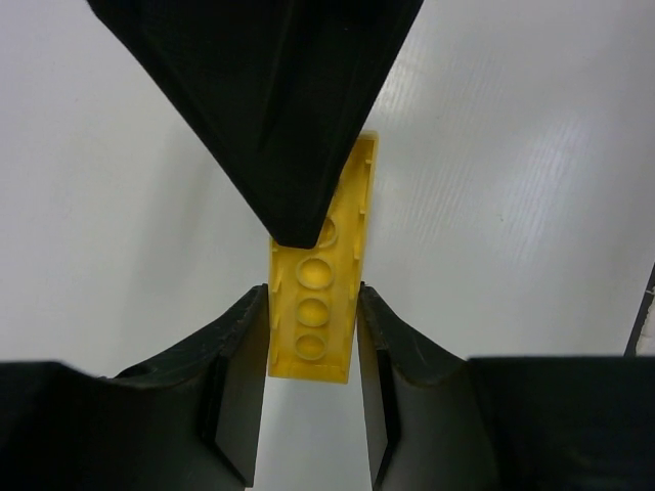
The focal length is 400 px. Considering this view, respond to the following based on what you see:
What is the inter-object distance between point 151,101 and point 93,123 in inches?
2.15

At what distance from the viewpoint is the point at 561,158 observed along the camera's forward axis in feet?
1.046

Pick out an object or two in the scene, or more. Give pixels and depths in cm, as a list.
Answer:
- lego (312,327): 14.4 cm

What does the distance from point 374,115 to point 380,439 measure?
288 millimetres

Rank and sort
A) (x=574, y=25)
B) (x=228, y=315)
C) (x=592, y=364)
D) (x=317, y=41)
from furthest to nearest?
(x=574, y=25), (x=228, y=315), (x=317, y=41), (x=592, y=364)

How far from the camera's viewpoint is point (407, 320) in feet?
1.073

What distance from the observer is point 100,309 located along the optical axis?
1.121 feet

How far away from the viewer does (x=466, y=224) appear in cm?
32.4

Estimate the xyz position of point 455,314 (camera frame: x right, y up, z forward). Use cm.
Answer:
(10.1, -5.6, 32.5)

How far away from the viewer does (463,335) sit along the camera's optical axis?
12.77 inches

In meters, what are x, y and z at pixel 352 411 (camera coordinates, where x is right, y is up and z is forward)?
(0.018, -0.137, 0.330)

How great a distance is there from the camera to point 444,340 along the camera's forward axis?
32.5cm

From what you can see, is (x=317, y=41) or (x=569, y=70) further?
(x=569, y=70)

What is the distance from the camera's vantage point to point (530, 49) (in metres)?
0.320

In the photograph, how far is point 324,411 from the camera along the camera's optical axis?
1.087 feet

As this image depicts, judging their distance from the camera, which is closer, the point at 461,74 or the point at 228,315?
the point at 228,315

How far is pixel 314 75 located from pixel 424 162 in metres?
0.245

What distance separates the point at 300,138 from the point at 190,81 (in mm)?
29
